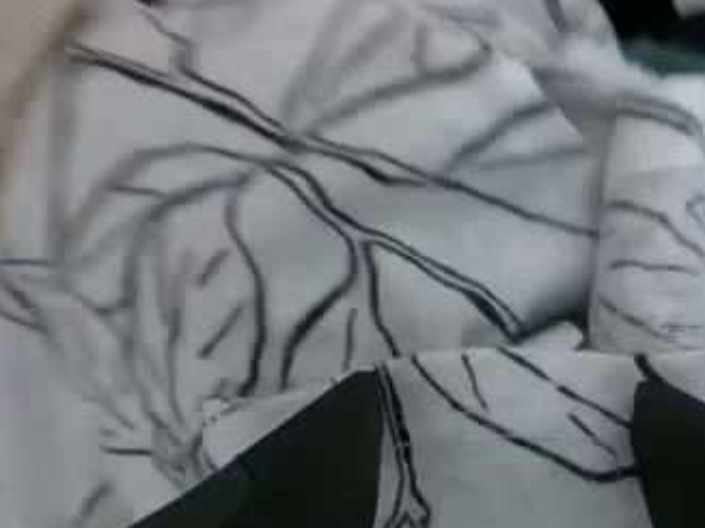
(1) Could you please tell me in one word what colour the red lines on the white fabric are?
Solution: Black
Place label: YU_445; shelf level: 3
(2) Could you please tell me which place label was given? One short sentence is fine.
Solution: The place label given is YU_445.
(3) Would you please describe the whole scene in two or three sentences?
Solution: White fabric with a pattern of dark, branching lines fills most of the view, lying in loose folds. Two dark gripper fingers reach in from the bottom of the frame, with patterned fabric between them. A rolled or folded part of the white material is visible on the right.
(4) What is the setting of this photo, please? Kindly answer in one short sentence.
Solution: It is a close-up view of rumpled white fabric with dark branching lines, which fills most of the frame.
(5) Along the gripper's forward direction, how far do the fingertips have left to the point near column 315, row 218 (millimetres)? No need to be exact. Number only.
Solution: 27
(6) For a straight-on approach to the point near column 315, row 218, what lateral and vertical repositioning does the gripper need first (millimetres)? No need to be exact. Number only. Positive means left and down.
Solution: (+35, -23)
